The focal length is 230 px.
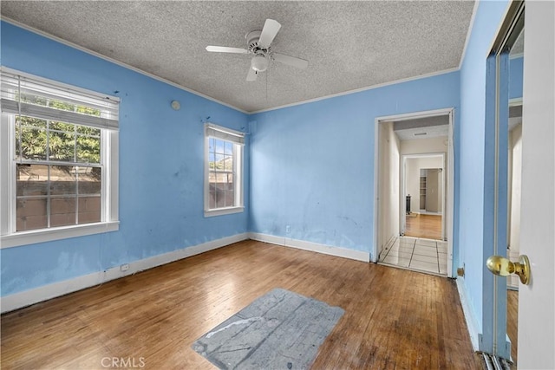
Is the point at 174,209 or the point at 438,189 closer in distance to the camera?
the point at 174,209

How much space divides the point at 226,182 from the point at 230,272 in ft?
6.20

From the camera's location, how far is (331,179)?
3781 mm

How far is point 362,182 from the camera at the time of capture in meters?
3.49

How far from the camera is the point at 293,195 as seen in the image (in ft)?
13.8

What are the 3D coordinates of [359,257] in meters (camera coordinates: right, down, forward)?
(1.26, 1.12, 3.47)

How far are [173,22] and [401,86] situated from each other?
9.64 feet

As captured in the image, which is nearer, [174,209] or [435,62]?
[435,62]

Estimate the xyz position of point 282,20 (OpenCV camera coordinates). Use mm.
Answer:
(42, -1465, 2014)

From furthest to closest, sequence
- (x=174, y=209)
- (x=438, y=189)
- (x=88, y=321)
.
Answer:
(x=438, y=189), (x=174, y=209), (x=88, y=321)

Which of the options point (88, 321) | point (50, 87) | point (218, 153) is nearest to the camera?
point (88, 321)

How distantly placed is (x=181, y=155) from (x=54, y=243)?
1765 millimetres

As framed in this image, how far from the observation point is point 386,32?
216 centimetres

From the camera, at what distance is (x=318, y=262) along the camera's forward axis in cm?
337

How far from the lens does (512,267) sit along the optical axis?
59 centimetres

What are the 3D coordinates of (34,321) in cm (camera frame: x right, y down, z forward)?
(-206, 115, 192)

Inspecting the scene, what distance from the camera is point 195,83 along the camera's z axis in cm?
334

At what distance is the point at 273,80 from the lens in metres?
3.21

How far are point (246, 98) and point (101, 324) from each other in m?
3.48

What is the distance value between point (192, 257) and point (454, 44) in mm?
4256

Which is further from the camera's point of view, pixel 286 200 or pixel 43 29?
pixel 286 200

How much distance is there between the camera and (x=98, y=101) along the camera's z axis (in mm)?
2594

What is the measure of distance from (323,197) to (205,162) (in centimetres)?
208
